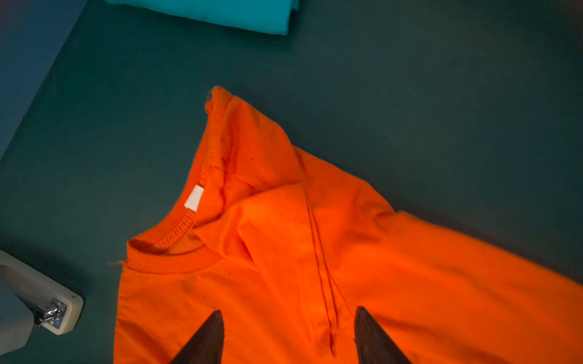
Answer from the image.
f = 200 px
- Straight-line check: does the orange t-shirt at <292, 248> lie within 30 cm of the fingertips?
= Yes
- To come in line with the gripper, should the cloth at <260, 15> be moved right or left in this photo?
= right
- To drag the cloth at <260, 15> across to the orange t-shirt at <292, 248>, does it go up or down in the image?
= down
